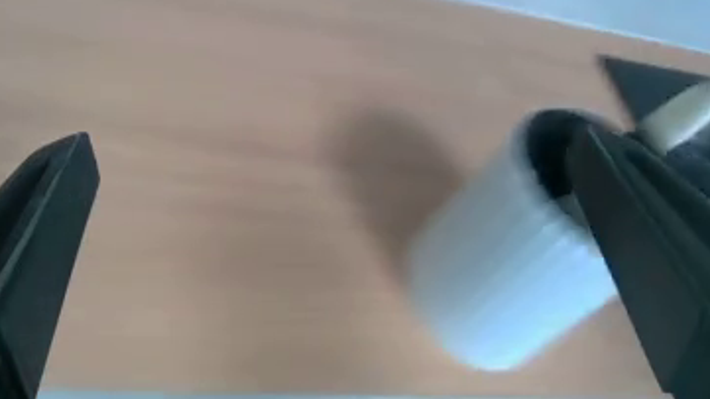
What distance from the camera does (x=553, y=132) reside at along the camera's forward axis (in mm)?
518

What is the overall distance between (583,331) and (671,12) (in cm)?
70.1

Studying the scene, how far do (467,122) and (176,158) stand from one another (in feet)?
1.305

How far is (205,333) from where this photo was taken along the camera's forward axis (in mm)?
530

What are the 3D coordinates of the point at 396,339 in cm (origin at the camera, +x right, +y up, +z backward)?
(3.7, -13.0, -60.6)

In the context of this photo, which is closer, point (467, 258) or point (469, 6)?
point (467, 258)

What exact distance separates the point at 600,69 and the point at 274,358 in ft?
2.602

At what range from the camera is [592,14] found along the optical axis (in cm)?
111.3

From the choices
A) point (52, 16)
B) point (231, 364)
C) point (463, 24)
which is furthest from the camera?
point (463, 24)

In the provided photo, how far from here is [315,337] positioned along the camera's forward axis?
0.571 meters

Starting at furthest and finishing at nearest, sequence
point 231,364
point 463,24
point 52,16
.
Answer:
point 463,24 > point 52,16 > point 231,364

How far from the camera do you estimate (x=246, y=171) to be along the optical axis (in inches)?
25.63

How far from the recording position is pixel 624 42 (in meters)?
1.158

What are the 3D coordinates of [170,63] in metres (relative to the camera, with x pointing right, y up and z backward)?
(-0.208, 0.153, -0.698)

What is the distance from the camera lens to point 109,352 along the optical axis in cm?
48.6

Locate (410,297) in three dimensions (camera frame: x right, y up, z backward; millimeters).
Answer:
(53, -97, -640)

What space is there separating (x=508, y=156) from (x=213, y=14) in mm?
445

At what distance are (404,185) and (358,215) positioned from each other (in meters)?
0.081

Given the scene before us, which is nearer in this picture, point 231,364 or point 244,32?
point 231,364

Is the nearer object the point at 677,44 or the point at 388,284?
the point at 388,284

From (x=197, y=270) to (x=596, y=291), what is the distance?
33.0cm

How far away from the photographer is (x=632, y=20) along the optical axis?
1.144 m

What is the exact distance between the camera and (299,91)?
29.84 inches
